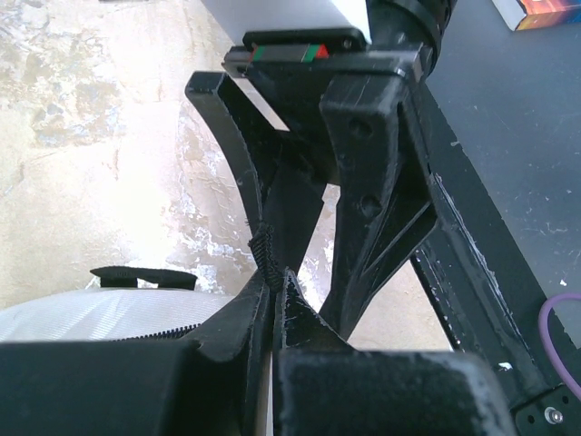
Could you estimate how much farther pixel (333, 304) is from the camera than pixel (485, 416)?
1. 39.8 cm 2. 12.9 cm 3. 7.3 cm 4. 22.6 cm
2. 12.9 cm
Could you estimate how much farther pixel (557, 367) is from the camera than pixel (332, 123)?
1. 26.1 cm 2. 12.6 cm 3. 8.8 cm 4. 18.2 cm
4. 18.2 cm
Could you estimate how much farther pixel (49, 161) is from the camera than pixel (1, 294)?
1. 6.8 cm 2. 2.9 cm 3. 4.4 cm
3. 4.4 cm
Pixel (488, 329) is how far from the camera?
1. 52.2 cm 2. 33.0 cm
2. 33.0 cm
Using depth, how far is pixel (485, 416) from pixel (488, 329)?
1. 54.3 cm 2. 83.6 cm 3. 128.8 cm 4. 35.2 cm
4. 35.2 cm
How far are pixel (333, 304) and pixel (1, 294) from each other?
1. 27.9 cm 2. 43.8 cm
1. 27.9 cm
